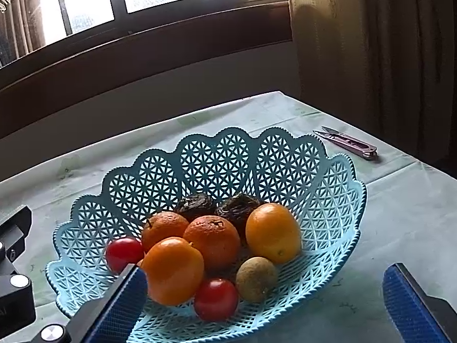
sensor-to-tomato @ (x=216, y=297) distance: 164 mm.
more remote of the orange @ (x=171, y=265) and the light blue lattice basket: The light blue lattice basket.
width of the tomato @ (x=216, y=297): 25 mm.
